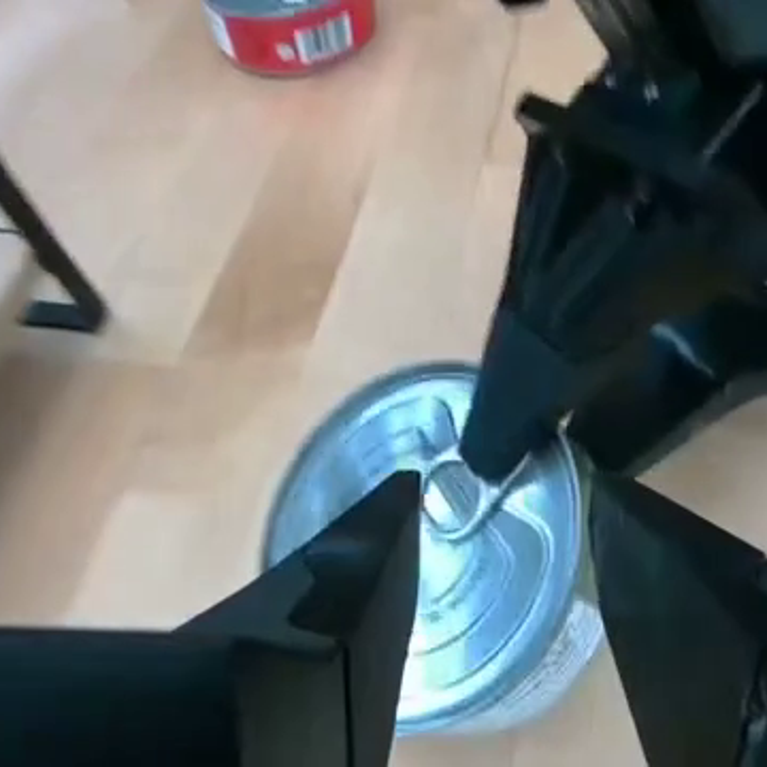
Question: Fingertips to the red-labelled can: how far?
Answer: 30 cm

Question: Distance between end-effector fingertips and the silver lid seen at <499, 576>?
Answer: 5 cm

